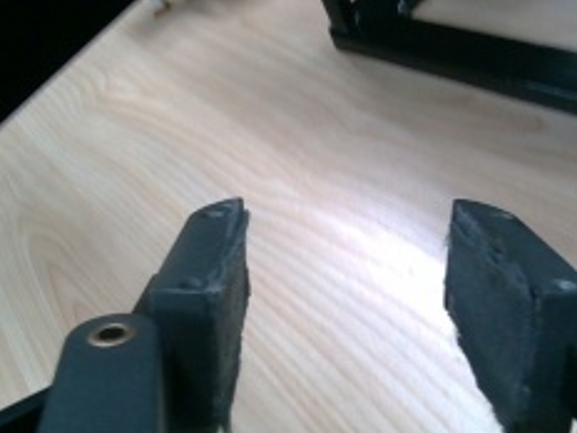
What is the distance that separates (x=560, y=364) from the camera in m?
0.07

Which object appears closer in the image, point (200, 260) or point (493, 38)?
point (200, 260)

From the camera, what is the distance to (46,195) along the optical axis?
403 millimetres

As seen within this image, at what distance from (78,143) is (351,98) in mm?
228

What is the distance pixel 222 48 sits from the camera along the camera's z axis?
0.41 m

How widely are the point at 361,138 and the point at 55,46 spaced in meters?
0.53

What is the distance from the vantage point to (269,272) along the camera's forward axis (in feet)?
0.89

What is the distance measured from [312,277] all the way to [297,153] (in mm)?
84

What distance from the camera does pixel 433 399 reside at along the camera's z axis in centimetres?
20.4

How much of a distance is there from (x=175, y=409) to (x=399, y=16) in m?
0.30

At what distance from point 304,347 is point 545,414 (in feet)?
0.56

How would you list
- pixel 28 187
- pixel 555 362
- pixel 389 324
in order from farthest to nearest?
pixel 28 187 > pixel 389 324 > pixel 555 362

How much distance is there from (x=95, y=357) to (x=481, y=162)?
22.4 centimetres

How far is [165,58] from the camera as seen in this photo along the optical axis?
0.44 m

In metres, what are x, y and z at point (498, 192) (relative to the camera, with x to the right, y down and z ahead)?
(0.095, -0.011, 0.241)

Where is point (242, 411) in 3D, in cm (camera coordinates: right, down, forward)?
(-2.0, 8.5, 23.6)

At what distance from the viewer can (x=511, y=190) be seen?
239mm

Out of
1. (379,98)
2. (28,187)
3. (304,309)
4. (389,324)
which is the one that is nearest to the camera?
(389,324)

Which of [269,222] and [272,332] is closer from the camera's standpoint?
[272,332]

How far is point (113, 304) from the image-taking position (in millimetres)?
308

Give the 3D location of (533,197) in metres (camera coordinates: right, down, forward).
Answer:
(0.107, -0.008, 0.232)

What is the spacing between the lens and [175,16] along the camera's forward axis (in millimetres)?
476
